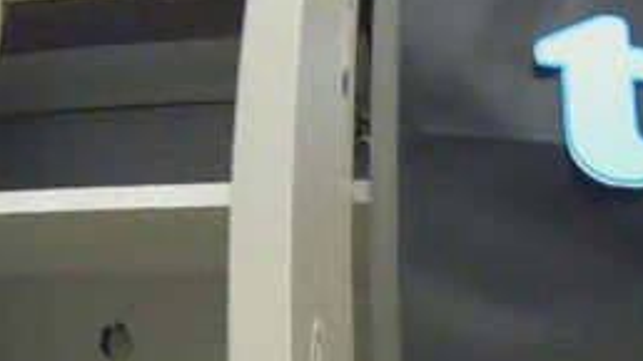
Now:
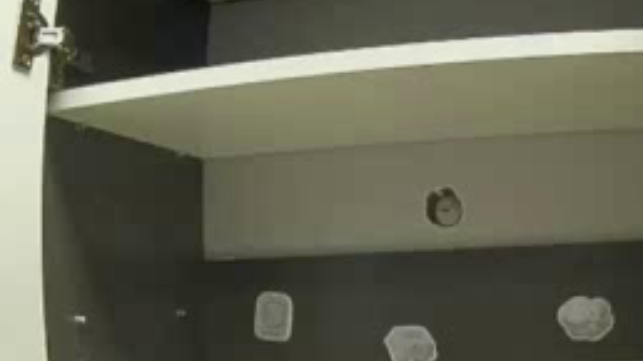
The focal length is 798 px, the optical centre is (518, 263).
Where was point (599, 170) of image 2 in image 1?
hidden
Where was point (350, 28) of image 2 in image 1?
[44, 154]
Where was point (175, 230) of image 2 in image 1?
out of view
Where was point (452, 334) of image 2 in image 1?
out of view
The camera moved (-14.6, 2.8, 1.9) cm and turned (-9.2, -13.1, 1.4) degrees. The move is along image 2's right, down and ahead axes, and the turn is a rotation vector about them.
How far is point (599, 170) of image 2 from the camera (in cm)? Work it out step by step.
Match in image 1: hidden, so can't triangulate
Estimated depth ~ 74.4 cm
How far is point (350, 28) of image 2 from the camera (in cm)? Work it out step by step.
Match in image 1: (44, 154)
Lens distortion: too large to triangulate
Estimated depth ~ 72.9 cm
